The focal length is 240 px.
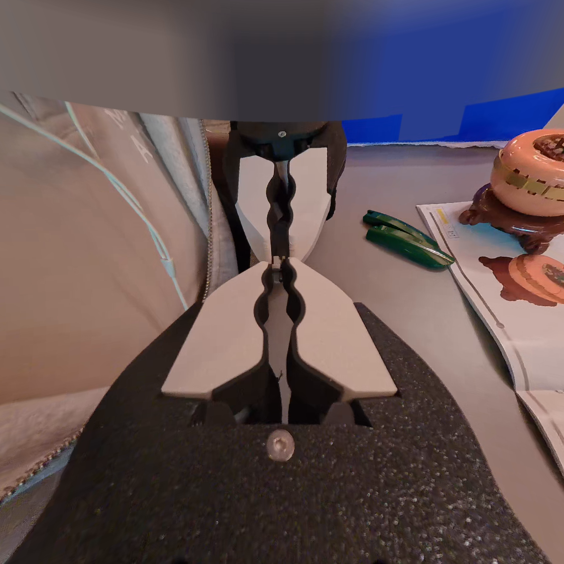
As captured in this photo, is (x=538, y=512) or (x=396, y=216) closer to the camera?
(x=538, y=512)

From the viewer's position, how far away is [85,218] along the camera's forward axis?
0.14 m

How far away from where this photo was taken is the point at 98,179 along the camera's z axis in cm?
15.1

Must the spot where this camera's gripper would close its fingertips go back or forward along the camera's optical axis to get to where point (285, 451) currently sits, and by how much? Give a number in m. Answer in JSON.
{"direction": "back", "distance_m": 0.091}

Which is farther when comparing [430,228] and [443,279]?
[430,228]

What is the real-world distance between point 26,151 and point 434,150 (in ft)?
1.38

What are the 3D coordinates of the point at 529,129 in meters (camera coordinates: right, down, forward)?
(0.318, -0.196, 0.305)

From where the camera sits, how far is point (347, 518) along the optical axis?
0.04m

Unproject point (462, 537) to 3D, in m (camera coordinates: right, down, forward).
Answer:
(0.029, 0.042, 0.038)

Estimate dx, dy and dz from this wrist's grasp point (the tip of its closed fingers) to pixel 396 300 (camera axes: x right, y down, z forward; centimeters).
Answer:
(10.1, 2.6, 6.3)

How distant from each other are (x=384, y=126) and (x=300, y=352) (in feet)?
1.25

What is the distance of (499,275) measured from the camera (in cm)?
20.6

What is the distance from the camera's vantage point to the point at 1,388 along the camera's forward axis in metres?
0.10

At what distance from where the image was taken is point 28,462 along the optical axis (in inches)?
3.61

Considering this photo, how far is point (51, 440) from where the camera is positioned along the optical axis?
0.328 feet

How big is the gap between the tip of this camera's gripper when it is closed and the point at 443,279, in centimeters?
16.3

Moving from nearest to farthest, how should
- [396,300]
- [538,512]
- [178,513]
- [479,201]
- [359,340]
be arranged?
[178,513]
[359,340]
[538,512]
[396,300]
[479,201]

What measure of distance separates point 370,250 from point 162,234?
7.58 inches

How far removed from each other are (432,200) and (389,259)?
108 mm

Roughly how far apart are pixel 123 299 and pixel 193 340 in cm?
10.8

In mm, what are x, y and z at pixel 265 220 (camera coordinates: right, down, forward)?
(-11, -40, 153)

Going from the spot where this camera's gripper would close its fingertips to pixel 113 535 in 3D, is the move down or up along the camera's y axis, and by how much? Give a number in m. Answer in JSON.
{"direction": "down", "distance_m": 0.052}

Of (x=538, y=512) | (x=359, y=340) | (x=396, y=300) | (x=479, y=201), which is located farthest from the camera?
(x=479, y=201)

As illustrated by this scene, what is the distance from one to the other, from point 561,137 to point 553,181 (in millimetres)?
61

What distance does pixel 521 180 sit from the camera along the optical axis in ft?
0.61

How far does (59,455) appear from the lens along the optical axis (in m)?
0.10

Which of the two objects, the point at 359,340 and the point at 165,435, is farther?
the point at 359,340
